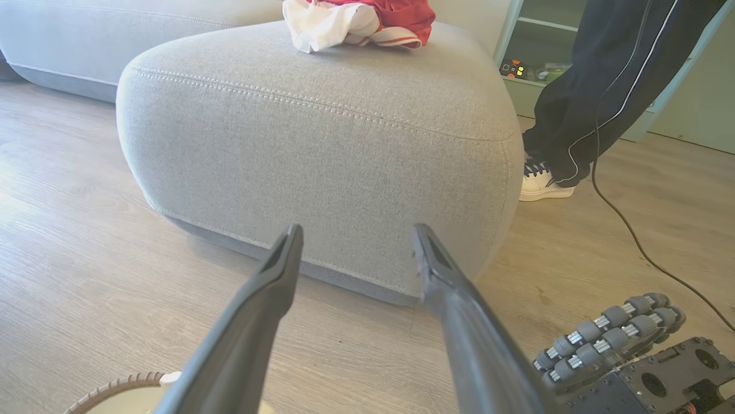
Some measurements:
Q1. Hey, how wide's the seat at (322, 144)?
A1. 32 cm.

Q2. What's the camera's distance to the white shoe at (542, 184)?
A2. 84 cm.

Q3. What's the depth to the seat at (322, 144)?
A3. 30 cm.

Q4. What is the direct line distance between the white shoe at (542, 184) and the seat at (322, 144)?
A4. 79 cm.

